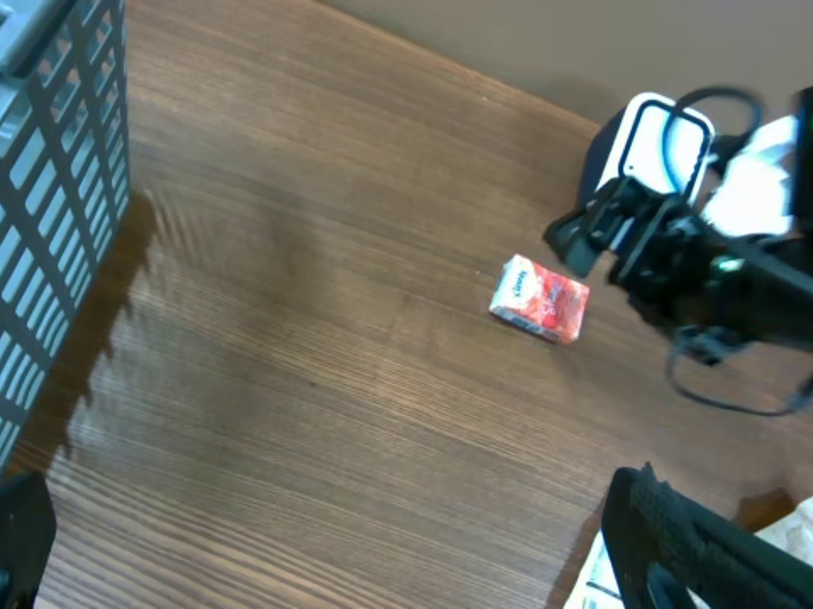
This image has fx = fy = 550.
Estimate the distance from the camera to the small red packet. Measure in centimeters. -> 46.6 centimeters
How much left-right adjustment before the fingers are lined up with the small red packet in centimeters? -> Right 17.6 centimeters
